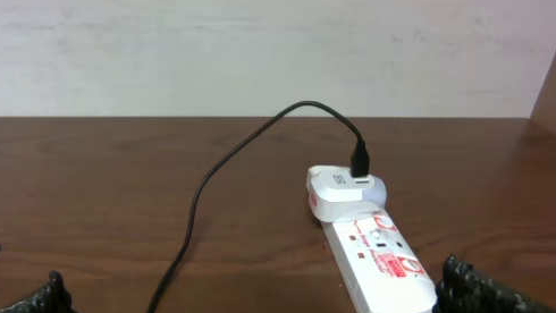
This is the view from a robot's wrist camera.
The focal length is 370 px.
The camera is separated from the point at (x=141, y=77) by 0.572 metres.
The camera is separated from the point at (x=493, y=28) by 0.623 metres.
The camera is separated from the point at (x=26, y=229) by 0.342 metres.
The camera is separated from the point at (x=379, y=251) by 0.323 metres.
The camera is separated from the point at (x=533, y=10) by 0.618 metres.
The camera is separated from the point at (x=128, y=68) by 0.563 metres.
